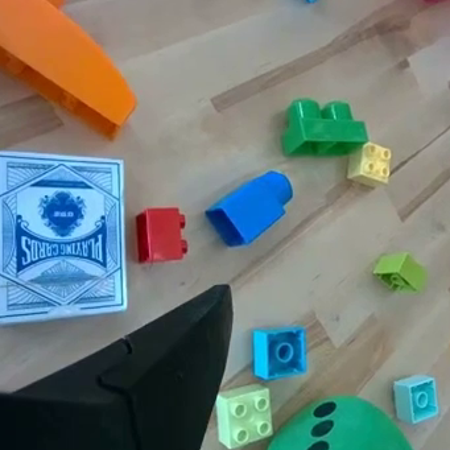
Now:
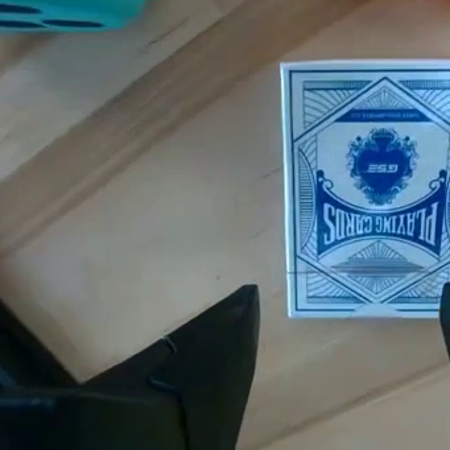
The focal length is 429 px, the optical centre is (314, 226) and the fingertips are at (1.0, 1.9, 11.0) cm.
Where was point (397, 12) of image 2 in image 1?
[70, 138]
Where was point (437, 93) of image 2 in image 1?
[94, 173]
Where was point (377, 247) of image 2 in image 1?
[62, 264]
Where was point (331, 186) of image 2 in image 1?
[27, 225]
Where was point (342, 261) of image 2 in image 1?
[36, 276]
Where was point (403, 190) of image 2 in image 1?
[78, 227]
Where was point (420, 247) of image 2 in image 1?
[92, 263]
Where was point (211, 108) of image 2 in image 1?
out of view
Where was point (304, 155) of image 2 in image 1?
[7, 205]
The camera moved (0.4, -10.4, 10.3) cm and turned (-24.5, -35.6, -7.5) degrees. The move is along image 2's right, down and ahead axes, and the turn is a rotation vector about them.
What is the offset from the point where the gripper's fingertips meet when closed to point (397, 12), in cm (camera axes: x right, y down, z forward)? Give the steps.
In image 1: (70, 138)
Lens distortion: small
Without the rotation = (70, 138) rotated by (24.5, 35.6, 7.5) degrees = (372, -79)
Parallax in y = -79 - 12 = -91 px
Pixels from centre = -79 - 226 = -305 px
Depth = (focal length * move down - pixels from centre * move ahead) / parallax = (429 * (-10.4) - (-305) * 10.3) / (-91) = (-4461.6 - (-3141.5)) / (-91) = -1320.1 / (-91) = 14.5 cm
Right of the camera = (x - centre x) * depth / focal length = (397 - 314) * 14.5 / 429 = 2.8 cm
Down from the camera = (y - centre y) * depth / focal length = (12 - 226) * 14.5 / 429 = -7.2 cm
Offset = (right, down, depth) - fingertips = (2.8, -7.2, 14.5) - (1.0, 1.9, 11.0) = (1.8, -9.1, 3.5) cm
Between the fingers? no
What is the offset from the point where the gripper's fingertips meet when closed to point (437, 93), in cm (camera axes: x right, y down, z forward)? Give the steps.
In image 1: (94, 173)
Lens distortion: small
Without the rotation = (94, 173) rotated by (24.5, 35.6, 7.5) degrees = (392, -38)
Parallax in y = -38 - 93 = -131 px
Pixels from centre = -38 - 226 = -264 px
Depth = (focal length * move down - pixels from centre * move ahead) / parallax = (429 * (-10.4) - (-264) * 10.3) / (-131) = (-4461.6 - (-2719.2)) / (-131) = -1742.4 / (-131) = 13.3 cm
Right of the camera = (x - centre x) * depth / focal length = (437 - 314) * 13.3 / 429 = 3.8 cm
Down from the camera = (y - centre y) * depth / focal length = (93 - 226) * 13.3 / 429 = -4.1 cm
Offset = (right, down, depth) - fingertips = (3.8, -4.1, 13.3) - (1.0, 1.9, 11.0) = (2.8, -6.0, 2.3) cm
Between the fingers? no
